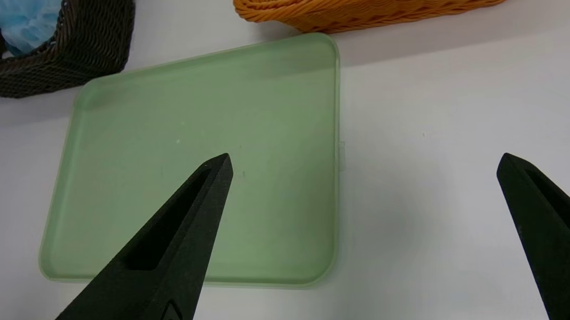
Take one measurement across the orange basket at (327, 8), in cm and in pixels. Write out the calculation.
Actual size ~ 23.0 cm
Edge pixels: (236, 9), (473, 9)
Size in the image = 473 - 236 = 237 px
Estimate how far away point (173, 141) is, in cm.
41.4
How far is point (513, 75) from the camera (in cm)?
31.4
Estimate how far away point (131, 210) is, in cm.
40.5
